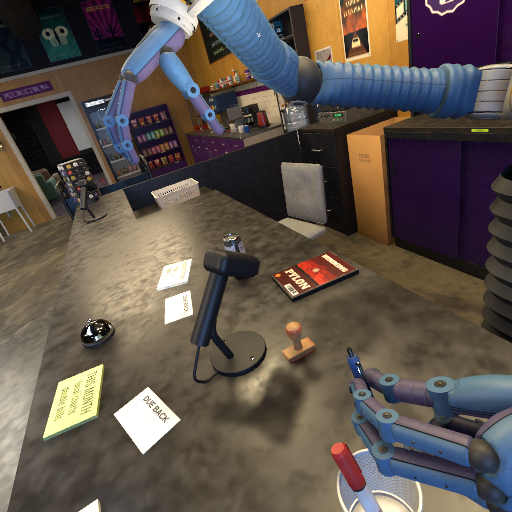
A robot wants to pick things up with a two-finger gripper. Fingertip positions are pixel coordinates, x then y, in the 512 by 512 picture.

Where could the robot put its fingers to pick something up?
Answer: [[285, 341], [303, 331]]

